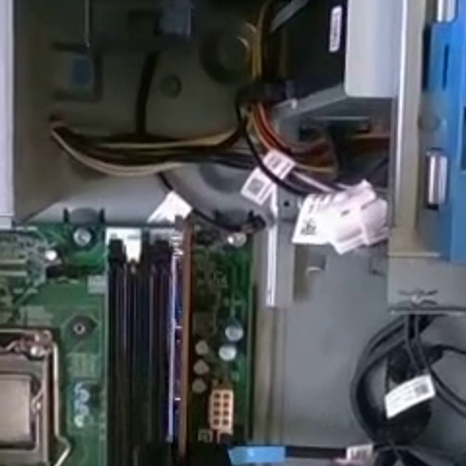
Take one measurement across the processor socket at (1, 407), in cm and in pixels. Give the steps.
Real span ≈ 6.6 cm
Endpoints: (1, 329), (1, 465)
Span in the image = 465 − 329 = 136 px
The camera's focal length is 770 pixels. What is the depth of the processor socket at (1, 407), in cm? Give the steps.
Distance from the camera = focal length × real span ÷ span in the image = 770 × 6.6 ÷ 136 = 37.4 cm
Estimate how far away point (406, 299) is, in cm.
32.1
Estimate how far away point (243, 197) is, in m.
0.369
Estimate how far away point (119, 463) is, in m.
0.369
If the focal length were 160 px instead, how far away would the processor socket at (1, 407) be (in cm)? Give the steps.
Distance from the camera = focal length × real span ÷ span in the image = 160 × 6.6 ÷ 136 = 7.8 cm
